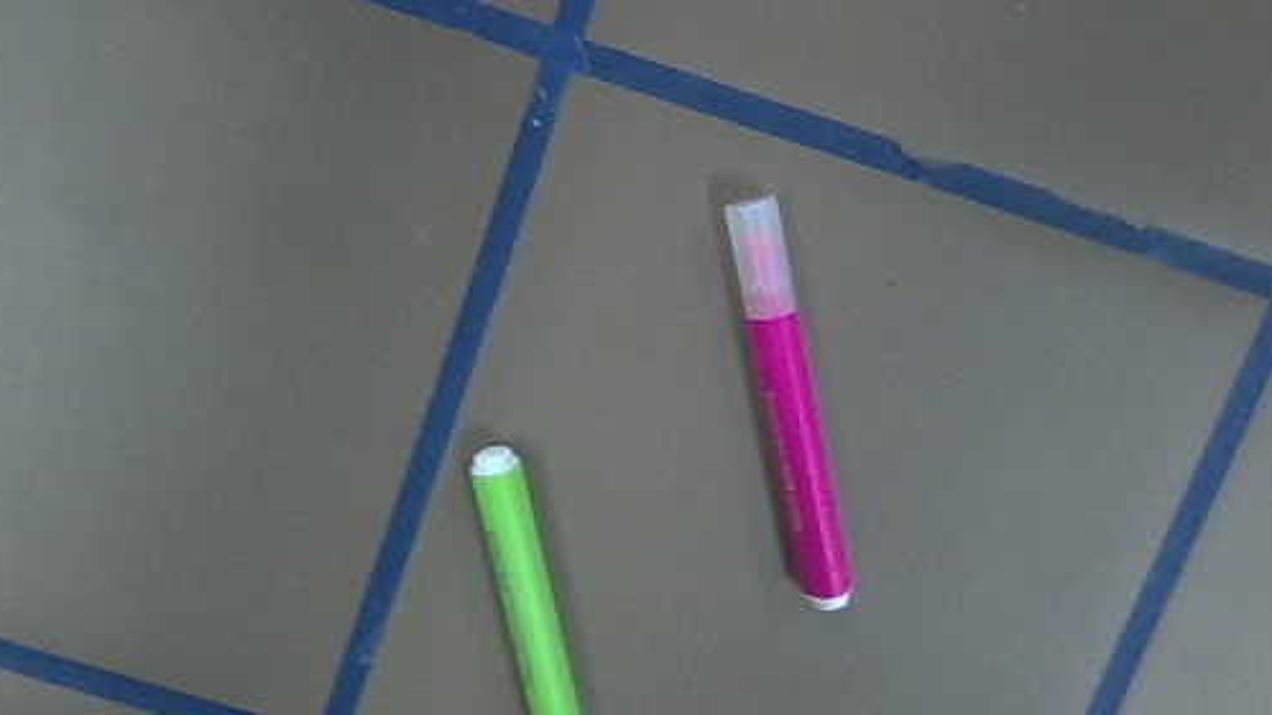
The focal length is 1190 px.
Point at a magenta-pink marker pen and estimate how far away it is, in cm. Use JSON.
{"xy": [810, 519], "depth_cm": 36.2}
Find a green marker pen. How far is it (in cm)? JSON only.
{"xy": [499, 473], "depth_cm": 36.0}
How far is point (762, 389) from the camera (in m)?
0.365
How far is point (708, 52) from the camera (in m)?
0.350
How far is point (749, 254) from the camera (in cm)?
35.2
